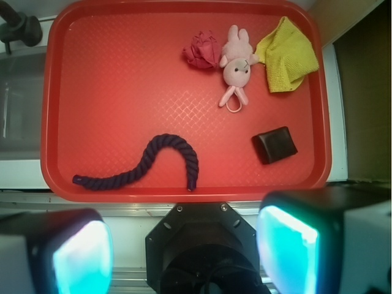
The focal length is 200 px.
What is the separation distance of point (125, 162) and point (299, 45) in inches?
11.74

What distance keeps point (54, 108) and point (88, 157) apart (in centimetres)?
8.7

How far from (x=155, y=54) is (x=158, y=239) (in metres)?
0.263

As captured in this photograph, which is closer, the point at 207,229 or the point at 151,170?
the point at 207,229

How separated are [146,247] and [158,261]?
0.024 meters

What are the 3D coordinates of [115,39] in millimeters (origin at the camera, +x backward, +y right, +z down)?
(-297, -107, -167)

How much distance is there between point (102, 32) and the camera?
29.7 cm

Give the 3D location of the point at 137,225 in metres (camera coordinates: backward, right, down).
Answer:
(-0.283, -0.069, 0.107)

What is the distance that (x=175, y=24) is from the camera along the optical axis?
0.300 meters

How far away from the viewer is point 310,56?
0.883 ft

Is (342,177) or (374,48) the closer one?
(374,48)

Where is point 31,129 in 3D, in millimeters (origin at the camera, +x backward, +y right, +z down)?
(-290, -234, -31)

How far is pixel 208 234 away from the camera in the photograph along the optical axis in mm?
222

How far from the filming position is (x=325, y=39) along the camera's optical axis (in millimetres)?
283

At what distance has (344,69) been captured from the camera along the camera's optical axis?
0.981ft

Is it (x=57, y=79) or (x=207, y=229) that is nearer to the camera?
(x=207, y=229)

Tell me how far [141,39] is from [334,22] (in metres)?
0.282

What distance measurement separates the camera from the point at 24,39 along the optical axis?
11.13 inches

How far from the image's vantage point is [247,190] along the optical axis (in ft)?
0.916

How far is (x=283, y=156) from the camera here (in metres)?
0.270

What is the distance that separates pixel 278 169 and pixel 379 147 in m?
0.140
